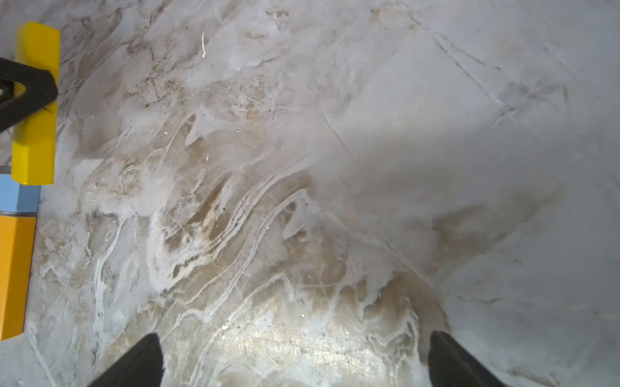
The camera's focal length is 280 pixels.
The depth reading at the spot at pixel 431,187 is 153mm.
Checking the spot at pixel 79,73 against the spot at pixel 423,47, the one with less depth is the spot at pixel 423,47.
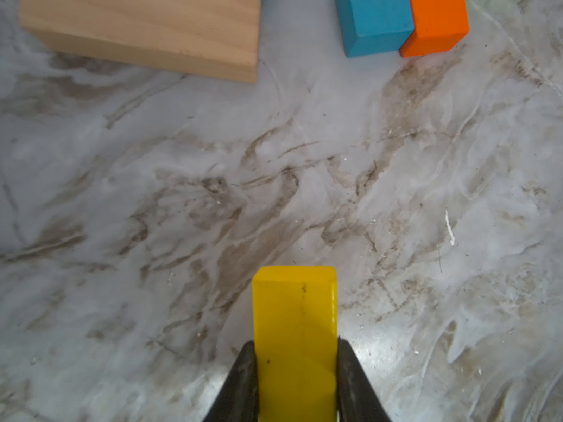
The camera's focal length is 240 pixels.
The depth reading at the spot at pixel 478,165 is 126mm.
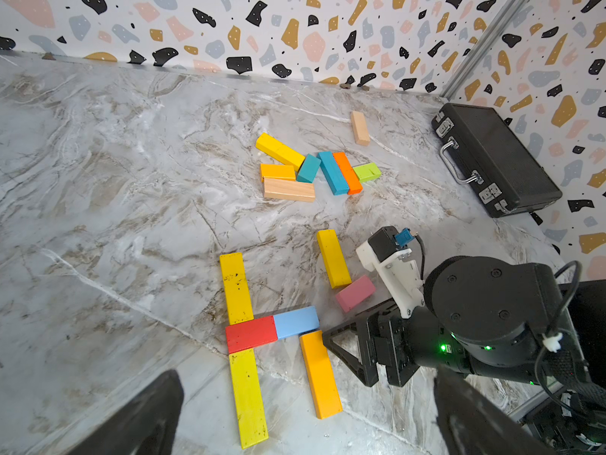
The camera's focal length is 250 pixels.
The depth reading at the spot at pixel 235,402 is 274mm.
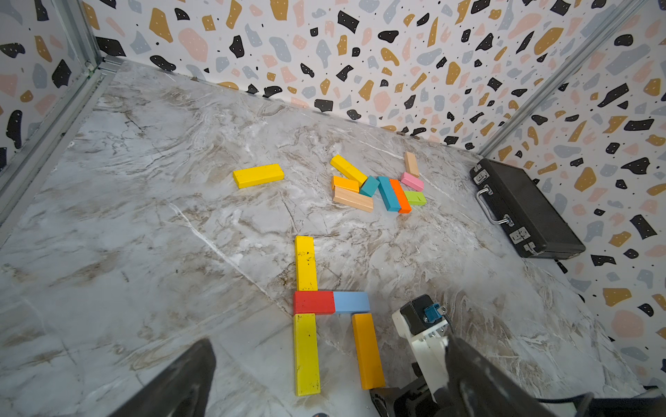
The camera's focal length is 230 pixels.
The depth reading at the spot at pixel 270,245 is 383mm.
